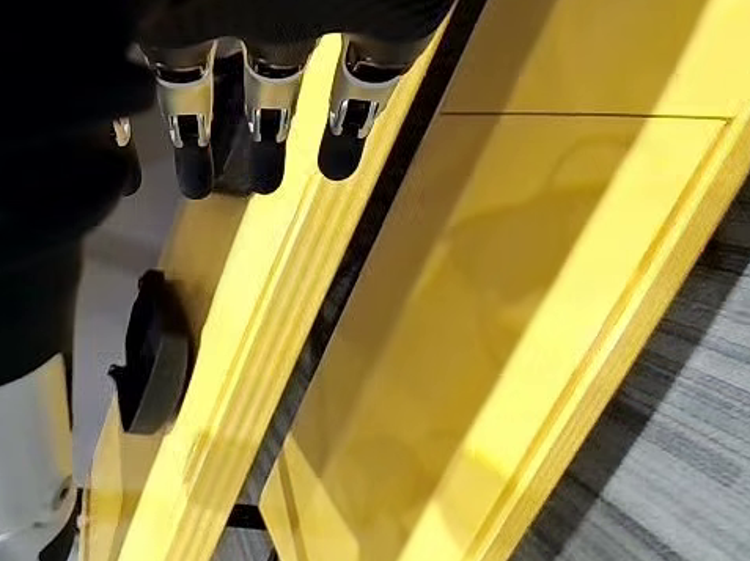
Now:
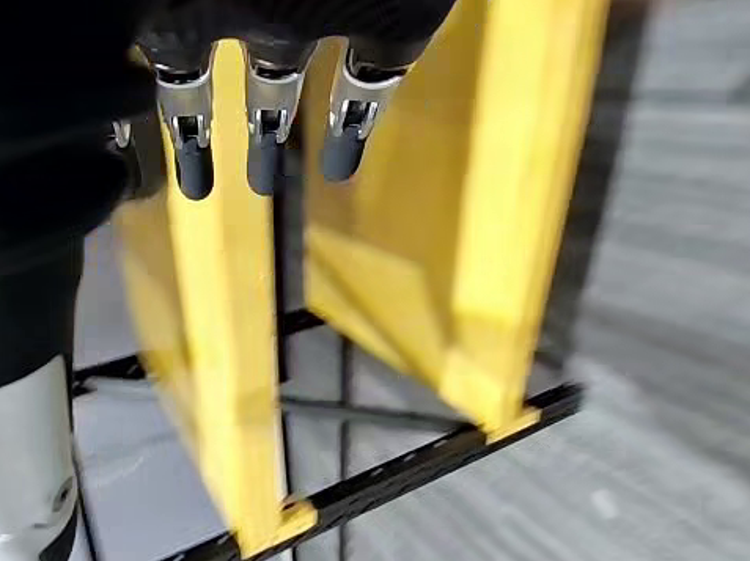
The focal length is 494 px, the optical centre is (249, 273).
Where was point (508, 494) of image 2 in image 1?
out of view
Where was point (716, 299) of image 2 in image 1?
out of view
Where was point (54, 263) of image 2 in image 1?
on the gripper
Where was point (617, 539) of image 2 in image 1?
out of view
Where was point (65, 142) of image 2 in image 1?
on the gripper
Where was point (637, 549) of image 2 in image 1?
out of view
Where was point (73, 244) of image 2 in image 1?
on the gripper
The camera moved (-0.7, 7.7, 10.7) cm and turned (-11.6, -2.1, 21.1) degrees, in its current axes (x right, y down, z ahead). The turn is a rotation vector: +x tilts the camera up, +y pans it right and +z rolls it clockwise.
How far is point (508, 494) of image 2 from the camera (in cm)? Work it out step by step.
Same point in image 1: out of view, so can't triangulate
Depth ≈ 80.2 cm
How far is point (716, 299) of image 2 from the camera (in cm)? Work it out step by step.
Same point in image 1: out of view, so can't triangulate
Depth ≈ 49.9 cm
